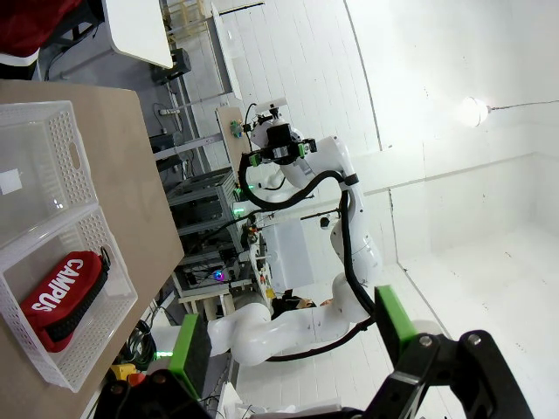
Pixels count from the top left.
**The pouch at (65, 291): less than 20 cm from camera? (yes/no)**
No

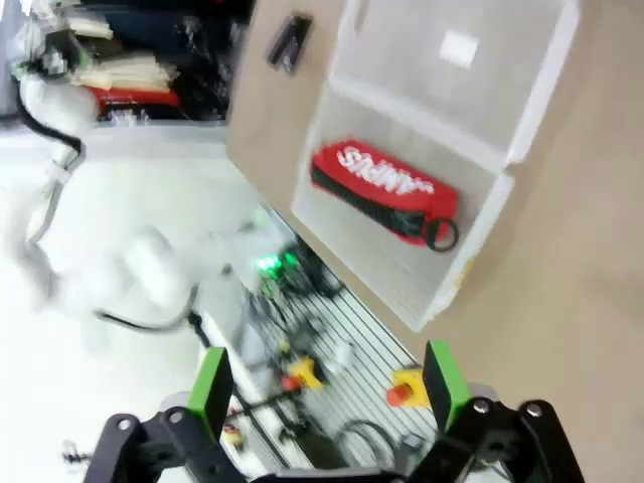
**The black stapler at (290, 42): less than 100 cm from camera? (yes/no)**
Yes

